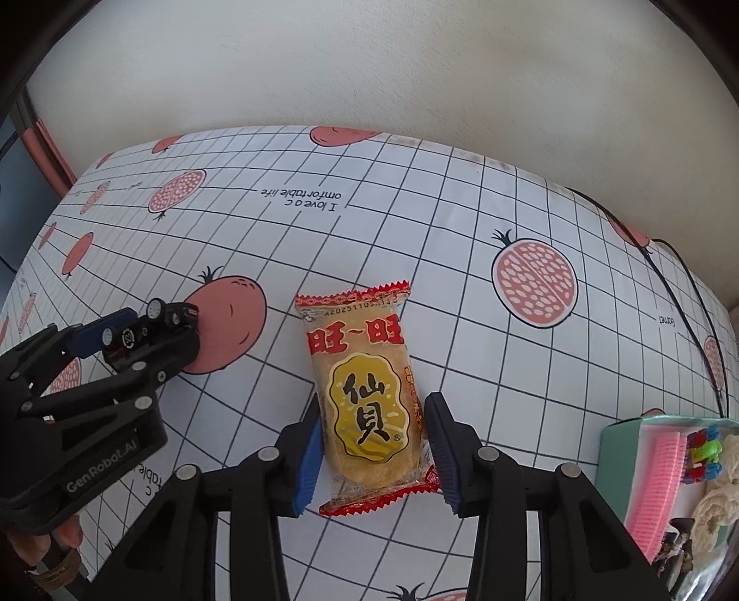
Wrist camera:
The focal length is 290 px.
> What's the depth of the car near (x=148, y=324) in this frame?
About 4.5 inches from the camera.
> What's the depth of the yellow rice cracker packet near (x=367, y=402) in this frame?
About 4.1 inches from the camera.
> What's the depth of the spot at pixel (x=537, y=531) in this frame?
About 3.9 inches from the camera.
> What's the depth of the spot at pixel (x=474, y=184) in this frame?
About 7.6 inches from the camera.
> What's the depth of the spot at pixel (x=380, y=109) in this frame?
About 10.2 inches from the camera.
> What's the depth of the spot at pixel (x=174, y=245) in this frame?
About 7.0 inches from the camera.
